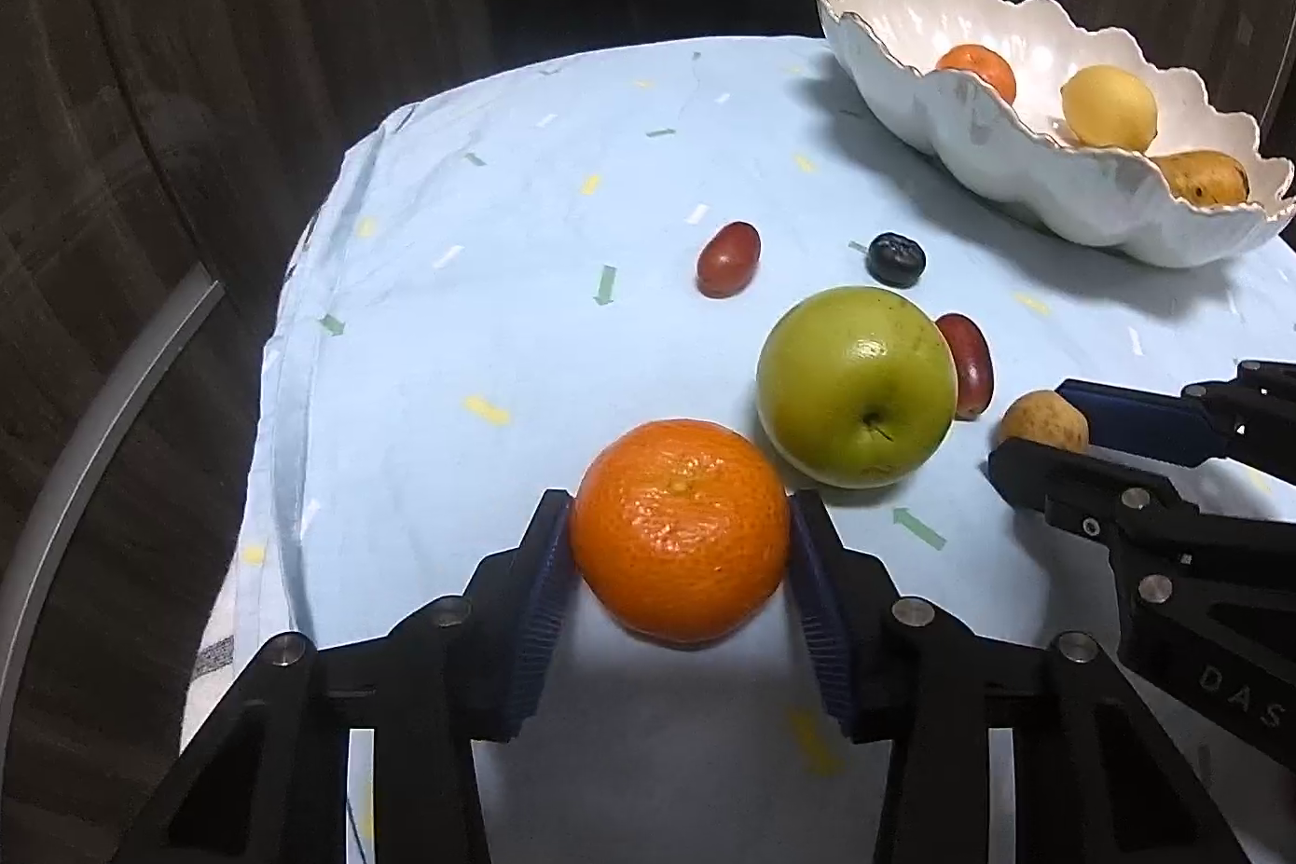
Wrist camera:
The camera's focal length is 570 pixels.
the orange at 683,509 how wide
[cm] Probably around 4.2cm.
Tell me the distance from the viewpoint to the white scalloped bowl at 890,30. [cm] It's 28.9cm away.
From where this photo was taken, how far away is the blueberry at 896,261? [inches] 7.4in or so.
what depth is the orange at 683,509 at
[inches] Depth: 3.9in.
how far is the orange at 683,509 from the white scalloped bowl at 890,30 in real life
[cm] Around 32.2cm.
